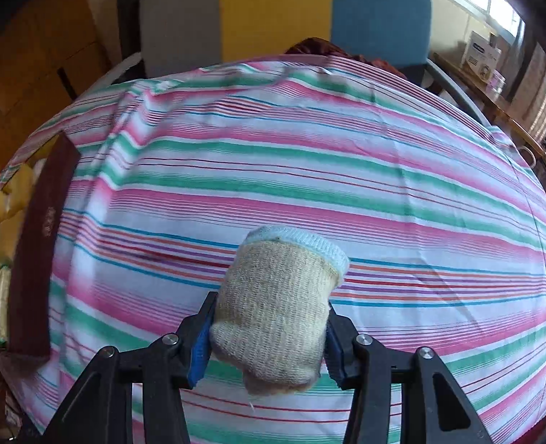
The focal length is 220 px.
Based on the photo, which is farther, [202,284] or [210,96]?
[210,96]

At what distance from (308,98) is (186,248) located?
8.82 inches

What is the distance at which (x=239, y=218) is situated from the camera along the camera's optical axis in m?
0.162

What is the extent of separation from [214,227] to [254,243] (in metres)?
0.066

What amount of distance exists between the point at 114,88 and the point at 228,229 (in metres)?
0.443

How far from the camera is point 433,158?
0.207 meters

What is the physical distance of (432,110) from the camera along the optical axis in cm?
26.1

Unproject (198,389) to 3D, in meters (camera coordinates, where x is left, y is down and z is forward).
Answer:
(0.044, 0.100, 0.100)

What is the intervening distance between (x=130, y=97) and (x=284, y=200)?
31.7 cm

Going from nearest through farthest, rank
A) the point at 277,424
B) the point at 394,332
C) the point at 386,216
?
the point at 277,424 → the point at 394,332 → the point at 386,216

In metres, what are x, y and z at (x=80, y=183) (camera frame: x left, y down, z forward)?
(0.224, -0.050, 0.184)

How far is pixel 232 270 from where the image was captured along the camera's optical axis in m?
0.098

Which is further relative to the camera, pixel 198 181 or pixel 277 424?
pixel 198 181

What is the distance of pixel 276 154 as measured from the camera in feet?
0.642

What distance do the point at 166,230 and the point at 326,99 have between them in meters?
0.238

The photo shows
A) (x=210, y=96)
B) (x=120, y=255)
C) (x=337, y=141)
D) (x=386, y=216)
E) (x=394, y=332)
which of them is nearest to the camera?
(x=394, y=332)

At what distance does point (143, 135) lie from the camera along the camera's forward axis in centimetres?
22.9

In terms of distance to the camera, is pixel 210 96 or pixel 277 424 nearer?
pixel 277 424

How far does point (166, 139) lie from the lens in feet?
0.675

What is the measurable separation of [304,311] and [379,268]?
8.9 centimetres

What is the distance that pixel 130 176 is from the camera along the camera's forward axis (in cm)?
18.6

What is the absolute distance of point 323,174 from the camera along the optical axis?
0.186 meters

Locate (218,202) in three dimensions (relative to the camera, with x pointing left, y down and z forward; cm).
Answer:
(4.3, -1.5, 16.9)
